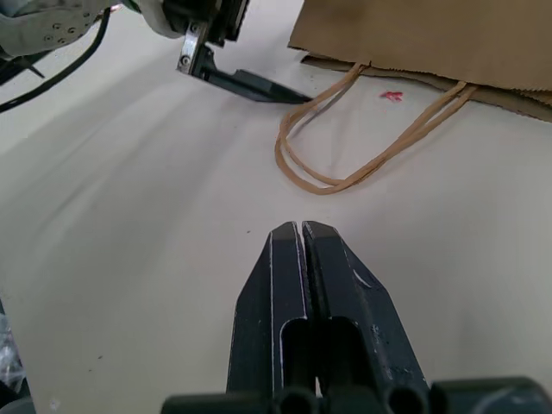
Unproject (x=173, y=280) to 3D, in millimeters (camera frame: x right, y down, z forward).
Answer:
(-49, 36, 168)

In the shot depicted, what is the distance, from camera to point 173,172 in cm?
22.5

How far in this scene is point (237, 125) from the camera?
0.23 meters

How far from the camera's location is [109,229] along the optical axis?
0.696 feet

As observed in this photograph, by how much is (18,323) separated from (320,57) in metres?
0.26

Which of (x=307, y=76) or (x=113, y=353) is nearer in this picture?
(x=113, y=353)

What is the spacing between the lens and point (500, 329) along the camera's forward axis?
110mm

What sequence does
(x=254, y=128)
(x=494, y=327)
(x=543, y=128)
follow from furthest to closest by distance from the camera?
(x=254, y=128)
(x=543, y=128)
(x=494, y=327)

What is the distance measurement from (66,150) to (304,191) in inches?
9.48

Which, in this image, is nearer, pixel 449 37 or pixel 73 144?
pixel 449 37

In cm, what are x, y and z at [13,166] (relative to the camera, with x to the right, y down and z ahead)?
(-24.5, -4.0, 31.7)

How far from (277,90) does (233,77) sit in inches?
1.25

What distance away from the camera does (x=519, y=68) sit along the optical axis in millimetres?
160

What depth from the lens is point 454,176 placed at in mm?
153

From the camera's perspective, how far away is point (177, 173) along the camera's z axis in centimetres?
22.2

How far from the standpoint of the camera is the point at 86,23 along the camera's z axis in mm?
221

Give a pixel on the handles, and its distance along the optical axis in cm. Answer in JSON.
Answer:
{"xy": [366, 170], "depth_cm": 17.2}

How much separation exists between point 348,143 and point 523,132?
8.1cm
